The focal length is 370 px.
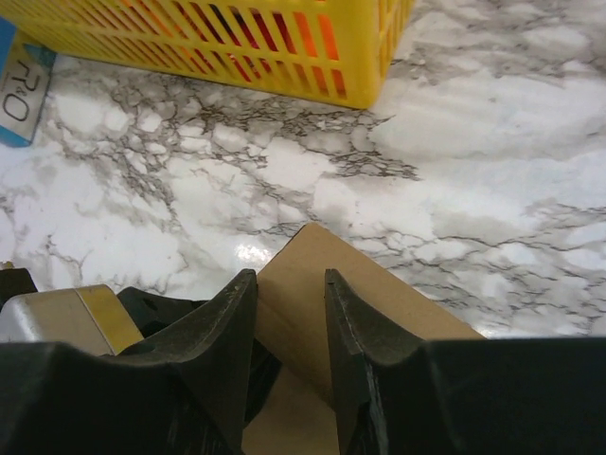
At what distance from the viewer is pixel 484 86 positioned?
278 millimetres

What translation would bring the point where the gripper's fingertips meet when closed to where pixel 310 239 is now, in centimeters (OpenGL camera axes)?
(0.8, 1.5, -1.6)

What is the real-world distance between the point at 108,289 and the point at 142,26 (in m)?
0.255

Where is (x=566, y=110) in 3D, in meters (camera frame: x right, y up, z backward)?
(0.183, 0.083, -0.257)

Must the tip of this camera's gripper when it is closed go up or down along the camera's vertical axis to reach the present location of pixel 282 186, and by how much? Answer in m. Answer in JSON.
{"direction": "up", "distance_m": 0.054}

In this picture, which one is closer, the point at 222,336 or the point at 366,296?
the point at 222,336

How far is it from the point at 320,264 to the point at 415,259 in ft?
0.390

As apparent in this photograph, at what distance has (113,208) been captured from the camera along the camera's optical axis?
13.40 inches

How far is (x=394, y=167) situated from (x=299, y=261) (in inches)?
5.92

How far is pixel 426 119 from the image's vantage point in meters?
0.283

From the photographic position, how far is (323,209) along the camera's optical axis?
284mm

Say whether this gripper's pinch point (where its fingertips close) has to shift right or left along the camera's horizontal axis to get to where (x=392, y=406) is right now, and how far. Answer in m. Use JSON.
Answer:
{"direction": "right", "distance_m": 0.018}

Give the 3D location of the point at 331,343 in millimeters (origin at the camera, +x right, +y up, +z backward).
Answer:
(8, -36, -119)

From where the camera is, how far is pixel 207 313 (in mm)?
99

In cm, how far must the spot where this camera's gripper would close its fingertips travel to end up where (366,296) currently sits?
3.2

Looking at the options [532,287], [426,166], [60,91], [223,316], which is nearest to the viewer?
[223,316]

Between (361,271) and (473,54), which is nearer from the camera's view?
(361,271)

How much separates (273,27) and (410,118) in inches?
4.89

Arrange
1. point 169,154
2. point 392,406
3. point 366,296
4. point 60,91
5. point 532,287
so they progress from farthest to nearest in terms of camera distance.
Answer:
point 60,91 > point 169,154 > point 532,287 > point 366,296 > point 392,406

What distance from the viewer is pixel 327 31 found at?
21.3 cm

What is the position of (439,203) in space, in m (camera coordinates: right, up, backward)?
(0.095, 0.018, -0.262)

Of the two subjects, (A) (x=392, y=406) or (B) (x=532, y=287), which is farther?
(B) (x=532, y=287)

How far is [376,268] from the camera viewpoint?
0.158 metres

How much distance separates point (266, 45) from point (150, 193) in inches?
6.65

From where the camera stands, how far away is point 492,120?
0.882 feet

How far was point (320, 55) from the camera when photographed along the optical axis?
23.4 centimetres

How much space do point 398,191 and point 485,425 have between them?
0.830 ft
